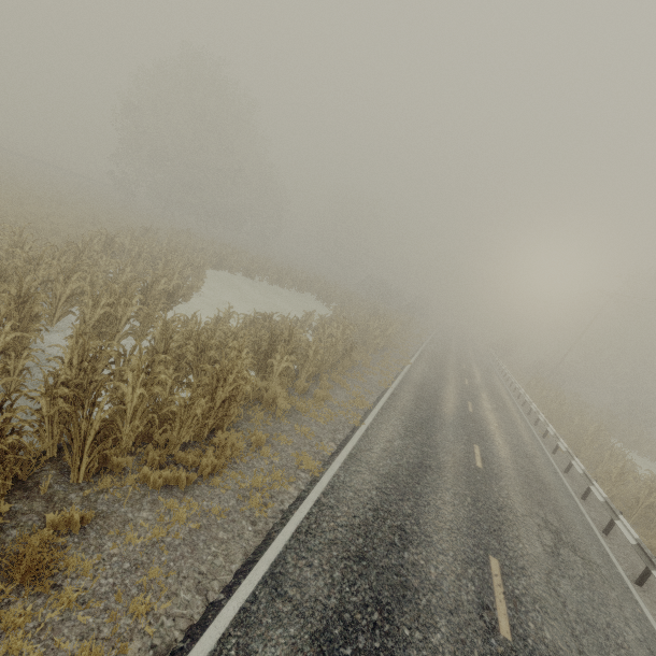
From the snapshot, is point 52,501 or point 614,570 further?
point 614,570

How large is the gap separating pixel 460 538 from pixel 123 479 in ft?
21.4

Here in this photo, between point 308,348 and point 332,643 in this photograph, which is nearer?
point 332,643

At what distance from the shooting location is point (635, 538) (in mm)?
8912

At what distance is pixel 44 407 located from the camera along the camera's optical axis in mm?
5463

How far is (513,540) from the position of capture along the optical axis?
25.5 feet

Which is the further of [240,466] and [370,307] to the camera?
[370,307]

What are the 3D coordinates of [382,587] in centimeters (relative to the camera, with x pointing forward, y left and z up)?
(528, -84, -399)

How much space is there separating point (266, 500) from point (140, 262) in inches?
477

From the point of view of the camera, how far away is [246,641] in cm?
397

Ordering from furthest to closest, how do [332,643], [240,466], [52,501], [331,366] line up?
[331,366]
[240,466]
[52,501]
[332,643]

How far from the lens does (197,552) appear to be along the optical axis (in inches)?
194

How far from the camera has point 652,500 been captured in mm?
11662

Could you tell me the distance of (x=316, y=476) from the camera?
293 inches

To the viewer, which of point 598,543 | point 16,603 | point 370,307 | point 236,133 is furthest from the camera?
point 236,133

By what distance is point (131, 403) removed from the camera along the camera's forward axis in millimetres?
5956

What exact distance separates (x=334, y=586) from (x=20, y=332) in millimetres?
6948

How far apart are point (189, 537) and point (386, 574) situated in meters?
3.14

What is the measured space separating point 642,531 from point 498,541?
819cm

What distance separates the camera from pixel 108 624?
378 centimetres
